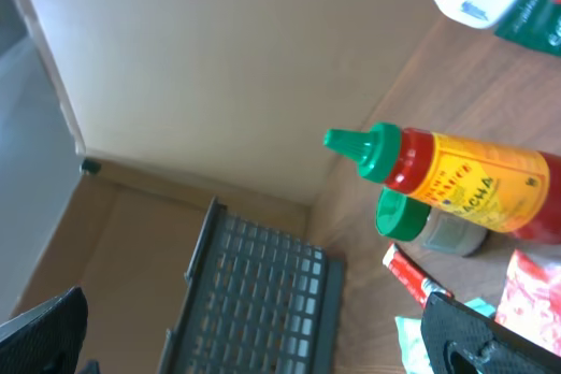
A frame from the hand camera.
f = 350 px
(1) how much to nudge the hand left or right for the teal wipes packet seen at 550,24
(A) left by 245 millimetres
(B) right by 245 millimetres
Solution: B
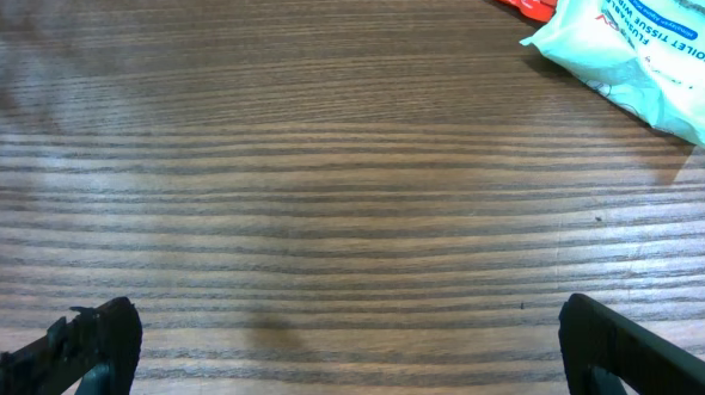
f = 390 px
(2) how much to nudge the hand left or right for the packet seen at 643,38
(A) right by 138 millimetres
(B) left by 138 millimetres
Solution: A
